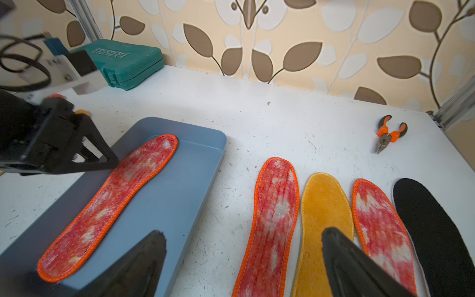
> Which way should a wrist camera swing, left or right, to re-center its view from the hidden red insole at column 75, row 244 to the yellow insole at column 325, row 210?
Right
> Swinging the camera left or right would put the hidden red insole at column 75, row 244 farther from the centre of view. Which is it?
Right
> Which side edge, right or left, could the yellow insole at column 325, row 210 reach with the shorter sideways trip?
Right
